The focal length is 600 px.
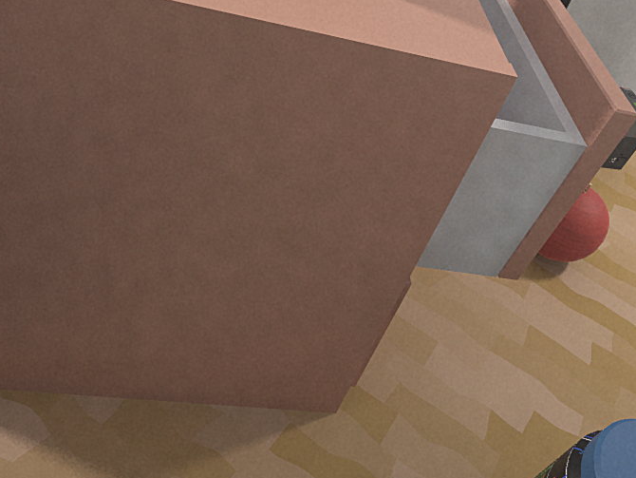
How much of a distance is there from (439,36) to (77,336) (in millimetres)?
246

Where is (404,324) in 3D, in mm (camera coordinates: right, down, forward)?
(70, 69, 484)

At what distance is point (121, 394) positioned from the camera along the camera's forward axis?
1.265 ft

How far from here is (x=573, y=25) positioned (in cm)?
31.4

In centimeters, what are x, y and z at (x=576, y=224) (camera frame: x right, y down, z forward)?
(23.1, -1.3, 53.1)

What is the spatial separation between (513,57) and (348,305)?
0.169 m

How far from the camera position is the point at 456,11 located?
256mm

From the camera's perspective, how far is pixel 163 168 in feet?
0.833

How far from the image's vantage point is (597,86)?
0.273 m

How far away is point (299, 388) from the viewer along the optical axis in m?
0.389

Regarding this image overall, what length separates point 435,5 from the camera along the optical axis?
255mm

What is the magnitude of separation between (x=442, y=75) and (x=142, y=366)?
245 millimetres

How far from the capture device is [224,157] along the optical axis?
0.823 ft

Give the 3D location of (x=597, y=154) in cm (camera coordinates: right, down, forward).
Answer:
(13.0, -3.9, 27.5)

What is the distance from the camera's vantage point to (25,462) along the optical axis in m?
0.350
